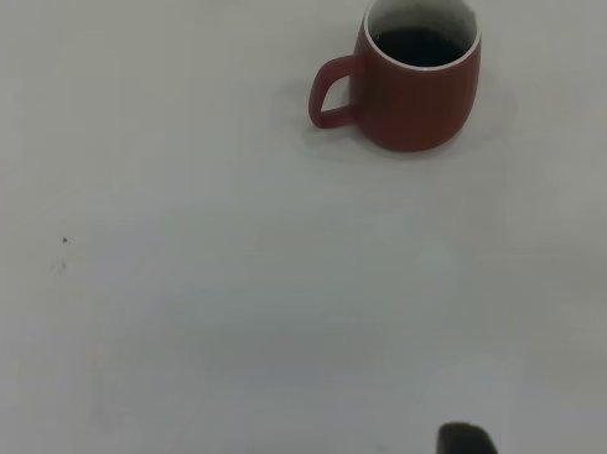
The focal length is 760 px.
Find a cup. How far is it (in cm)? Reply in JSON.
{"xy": [406, 107], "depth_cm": 52.2}
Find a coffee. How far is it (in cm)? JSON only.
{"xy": [415, 45], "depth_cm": 56.5}
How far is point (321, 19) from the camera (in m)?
0.635
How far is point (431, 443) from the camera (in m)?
0.115
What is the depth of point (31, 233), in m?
0.541
